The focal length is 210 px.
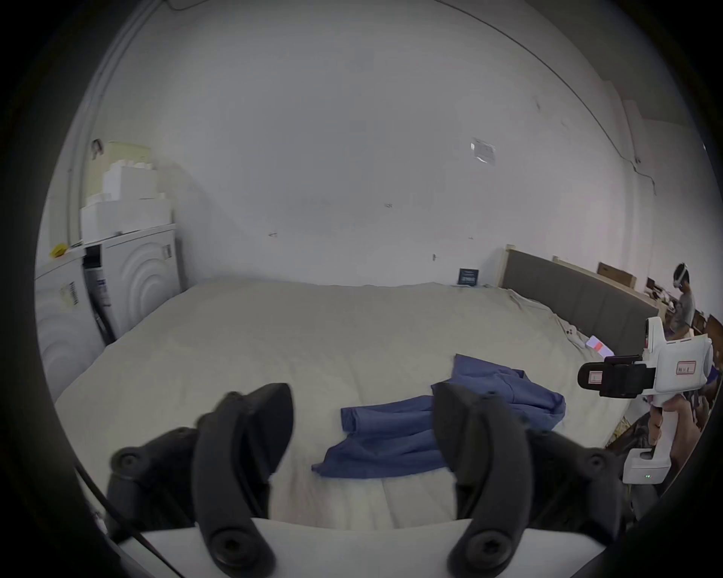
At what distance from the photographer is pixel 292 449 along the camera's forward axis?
0.966ft

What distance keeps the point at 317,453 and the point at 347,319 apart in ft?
1.69

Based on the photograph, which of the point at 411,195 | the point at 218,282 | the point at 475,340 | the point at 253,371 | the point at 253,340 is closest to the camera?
the point at 253,371

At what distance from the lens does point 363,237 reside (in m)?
1.20

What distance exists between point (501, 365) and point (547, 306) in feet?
2.44

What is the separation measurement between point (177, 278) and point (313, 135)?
1123mm

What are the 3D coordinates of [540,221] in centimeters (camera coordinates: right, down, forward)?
(155.9, -59.3, 137.4)

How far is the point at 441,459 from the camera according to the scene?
0.28m

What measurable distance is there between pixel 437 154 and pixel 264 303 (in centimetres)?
127.5

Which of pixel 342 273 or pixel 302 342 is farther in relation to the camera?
pixel 342 273

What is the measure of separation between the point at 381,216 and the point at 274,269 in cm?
69.5

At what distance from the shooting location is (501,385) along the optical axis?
447 millimetres

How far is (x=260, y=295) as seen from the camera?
89.9 centimetres

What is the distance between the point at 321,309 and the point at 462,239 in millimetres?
1048

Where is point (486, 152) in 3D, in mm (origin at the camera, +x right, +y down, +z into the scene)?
(872, -962, 1123)

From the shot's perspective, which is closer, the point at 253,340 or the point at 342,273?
the point at 253,340

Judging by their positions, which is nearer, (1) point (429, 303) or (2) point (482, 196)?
(1) point (429, 303)

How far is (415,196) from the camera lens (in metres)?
1.17

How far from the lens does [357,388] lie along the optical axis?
0.46 m

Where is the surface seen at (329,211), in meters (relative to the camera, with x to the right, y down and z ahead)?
(-0.181, -0.435, 1.125)

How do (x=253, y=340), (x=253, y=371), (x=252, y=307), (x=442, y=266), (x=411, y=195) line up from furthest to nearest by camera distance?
(x=442, y=266) > (x=411, y=195) > (x=252, y=307) > (x=253, y=340) > (x=253, y=371)

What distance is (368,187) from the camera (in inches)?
43.90

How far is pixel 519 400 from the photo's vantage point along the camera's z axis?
1.222ft
